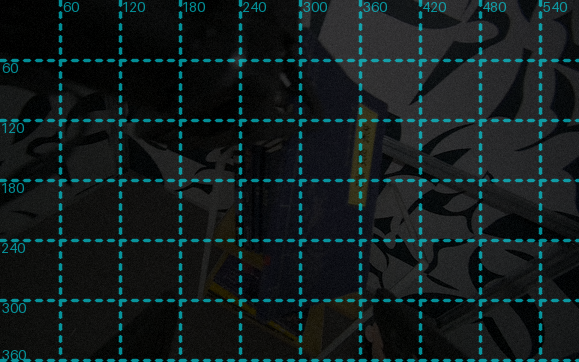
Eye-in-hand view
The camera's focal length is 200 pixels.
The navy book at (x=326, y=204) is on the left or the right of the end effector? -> Pretty sure it's right.
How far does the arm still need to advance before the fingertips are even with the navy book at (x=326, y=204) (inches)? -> 3.3 in more.
